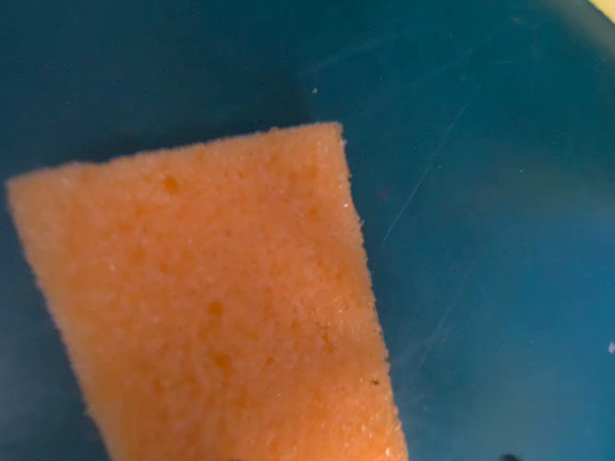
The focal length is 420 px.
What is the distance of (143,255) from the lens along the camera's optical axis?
97mm

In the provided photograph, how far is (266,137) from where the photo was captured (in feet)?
0.349

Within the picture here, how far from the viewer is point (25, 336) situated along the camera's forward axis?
106 millimetres

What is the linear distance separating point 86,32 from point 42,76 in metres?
0.014

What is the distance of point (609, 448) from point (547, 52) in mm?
177

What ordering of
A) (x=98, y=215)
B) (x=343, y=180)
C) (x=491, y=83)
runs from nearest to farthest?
(x=98, y=215)
(x=343, y=180)
(x=491, y=83)

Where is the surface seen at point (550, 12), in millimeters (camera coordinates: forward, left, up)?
(161, -100, 83)

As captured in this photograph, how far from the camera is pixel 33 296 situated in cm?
10.6

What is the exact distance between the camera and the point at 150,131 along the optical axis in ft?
0.372

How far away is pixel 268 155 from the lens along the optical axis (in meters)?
0.105

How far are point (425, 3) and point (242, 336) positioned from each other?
4.57 inches

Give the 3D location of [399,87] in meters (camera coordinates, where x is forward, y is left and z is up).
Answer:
(0.138, -0.031, 0.044)

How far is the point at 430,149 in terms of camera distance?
0.143 m

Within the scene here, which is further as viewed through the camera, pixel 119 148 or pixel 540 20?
pixel 540 20

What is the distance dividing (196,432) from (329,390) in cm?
3.3

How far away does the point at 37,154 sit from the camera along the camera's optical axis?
10.6cm

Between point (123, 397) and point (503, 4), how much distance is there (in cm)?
17.0

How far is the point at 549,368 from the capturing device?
0.168 meters

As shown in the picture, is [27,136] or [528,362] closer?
[27,136]

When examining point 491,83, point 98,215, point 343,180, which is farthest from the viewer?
point 491,83

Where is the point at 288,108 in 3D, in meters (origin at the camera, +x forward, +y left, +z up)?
(0.125, 0.005, 0.033)

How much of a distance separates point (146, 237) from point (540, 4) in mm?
166
